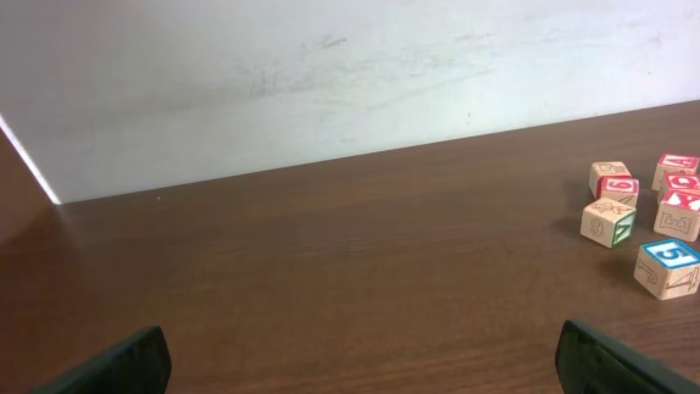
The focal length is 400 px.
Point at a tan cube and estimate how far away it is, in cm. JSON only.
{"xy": [610, 216], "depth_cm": 34.8}
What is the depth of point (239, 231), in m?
0.492
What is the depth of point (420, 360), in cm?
29.0
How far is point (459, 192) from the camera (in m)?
0.485
